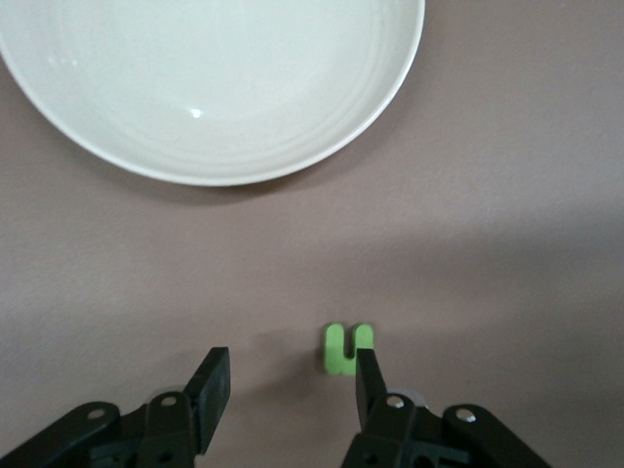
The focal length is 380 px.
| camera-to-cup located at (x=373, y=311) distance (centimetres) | Cup not visible |
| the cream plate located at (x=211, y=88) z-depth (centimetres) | 19.0 |
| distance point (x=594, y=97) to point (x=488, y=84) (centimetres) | 6.4 |
